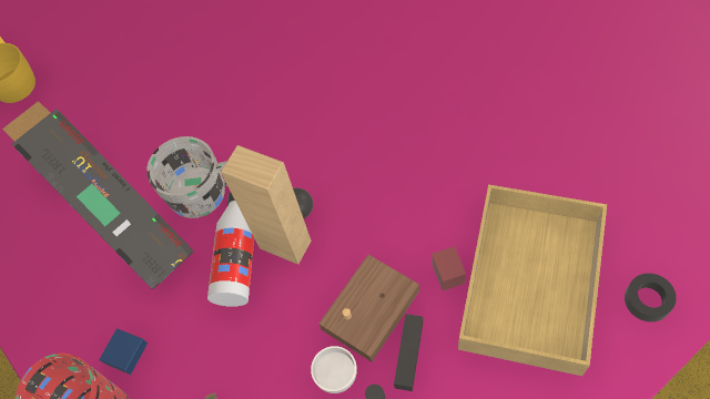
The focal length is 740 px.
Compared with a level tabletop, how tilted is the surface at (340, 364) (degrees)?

Approximately 0 degrees.

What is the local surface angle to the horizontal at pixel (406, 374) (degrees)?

Approximately 1 degree.

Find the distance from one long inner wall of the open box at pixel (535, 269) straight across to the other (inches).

Approximately 5.4 in.

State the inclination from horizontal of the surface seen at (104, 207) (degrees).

Approximately 27 degrees.

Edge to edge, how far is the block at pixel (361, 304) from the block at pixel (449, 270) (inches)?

Approximately 1.1 in.

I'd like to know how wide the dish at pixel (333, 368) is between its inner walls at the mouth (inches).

Approximately 1.9 in.

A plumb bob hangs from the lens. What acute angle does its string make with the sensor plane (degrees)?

Approximately 62 degrees.

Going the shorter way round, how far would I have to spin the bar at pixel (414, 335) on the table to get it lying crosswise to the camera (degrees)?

Approximately 79 degrees.

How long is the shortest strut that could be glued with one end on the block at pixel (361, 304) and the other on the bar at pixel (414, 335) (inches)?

Approximately 0.2 in.

